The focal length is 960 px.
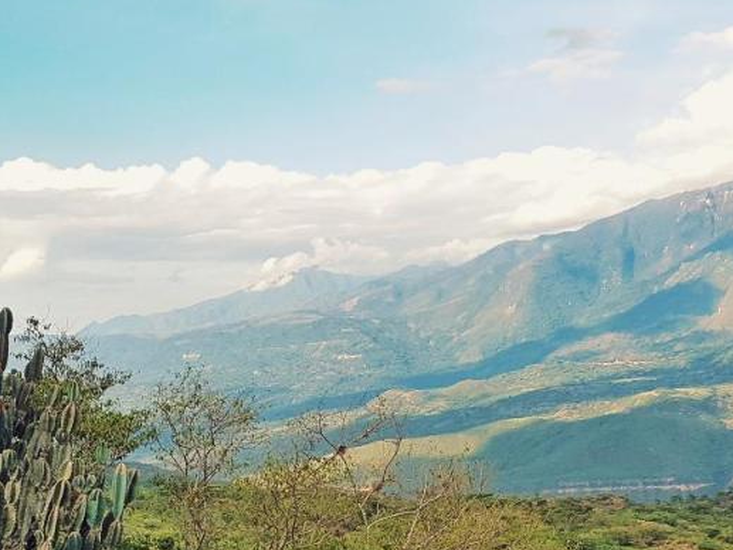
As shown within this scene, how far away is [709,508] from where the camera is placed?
2117 inches

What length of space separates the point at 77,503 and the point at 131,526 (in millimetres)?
14239

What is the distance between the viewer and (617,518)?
45.9 m

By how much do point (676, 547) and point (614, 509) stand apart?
649 inches

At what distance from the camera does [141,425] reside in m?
17.9

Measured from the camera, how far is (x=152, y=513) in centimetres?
2426

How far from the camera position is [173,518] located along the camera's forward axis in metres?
17.7

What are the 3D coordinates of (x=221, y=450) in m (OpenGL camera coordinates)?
(-2.46, -2.99, -15.85)

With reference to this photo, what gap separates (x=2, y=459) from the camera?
25.0 ft

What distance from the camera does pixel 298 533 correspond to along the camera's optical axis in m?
15.1

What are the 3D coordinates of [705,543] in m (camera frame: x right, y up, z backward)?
(13.12, -10.55, -37.35)

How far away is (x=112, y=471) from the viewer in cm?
862

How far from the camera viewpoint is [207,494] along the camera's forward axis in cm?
1621

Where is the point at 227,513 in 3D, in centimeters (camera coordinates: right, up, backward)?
(-245, -422, -1634)

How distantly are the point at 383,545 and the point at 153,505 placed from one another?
696 centimetres
